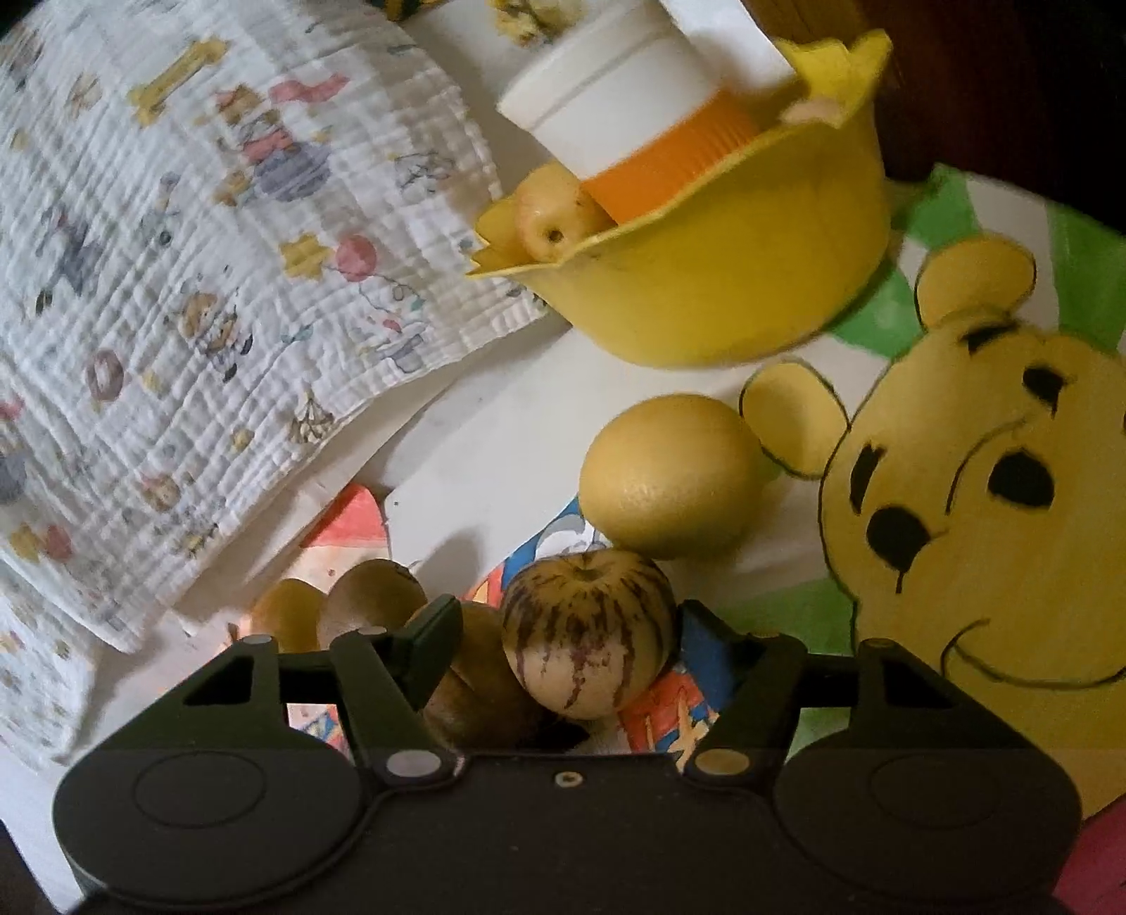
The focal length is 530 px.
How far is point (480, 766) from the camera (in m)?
0.057
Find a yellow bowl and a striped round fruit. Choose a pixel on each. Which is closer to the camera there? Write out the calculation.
Yellow bowl: at (760, 252), depth ≈ 15.2 cm
Striped round fruit: at (584, 621), depth ≈ 12.4 cm
Compare the depths: 12.4 < 15.2
Answer: striped round fruit
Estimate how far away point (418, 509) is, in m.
0.330
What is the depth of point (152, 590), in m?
0.287
